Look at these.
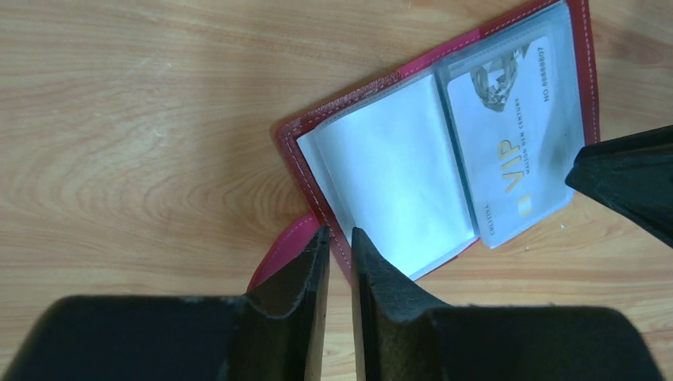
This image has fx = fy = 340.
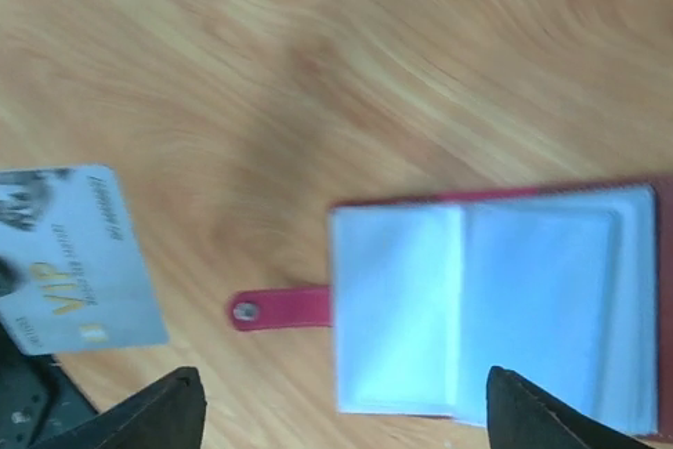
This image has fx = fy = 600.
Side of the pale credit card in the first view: right.
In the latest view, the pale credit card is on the left.
